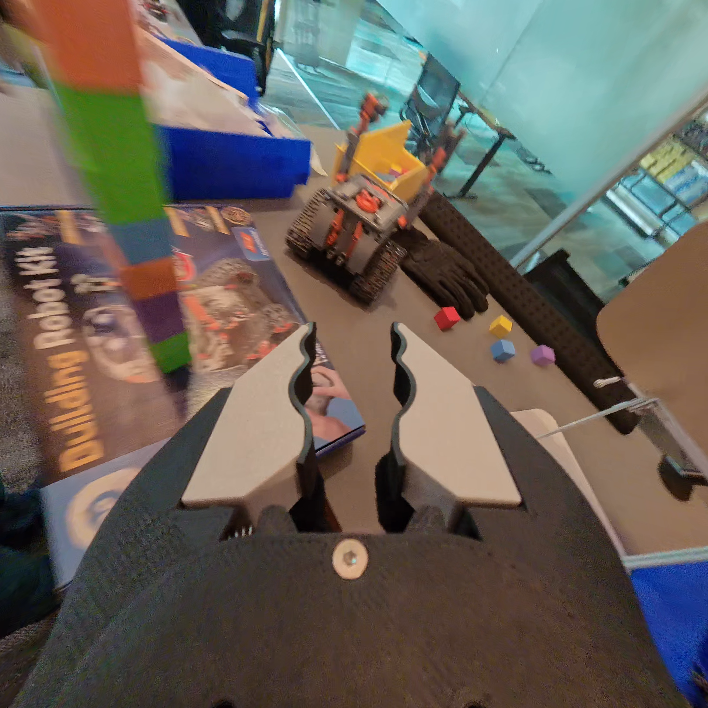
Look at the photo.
(1) Which is at a greater distance from the camera, the spot at pixel 669,630 or the spot at pixel 341,705?
Solution: the spot at pixel 669,630
(2) between the spot at pixel 487,276 and the spot at pixel 56,501 which is further from camera
Solution: the spot at pixel 487,276
(3) Range to the spot at pixel 533,250?
Solution: around 1919 millimeters
(4) How far into the scene is the spot at pixel 331,486, counting from the camera?
Solution: around 305 millimeters
(5) Estimate how far from the lens the spot at pixel 88,422 is.
Solution: around 211 millimeters
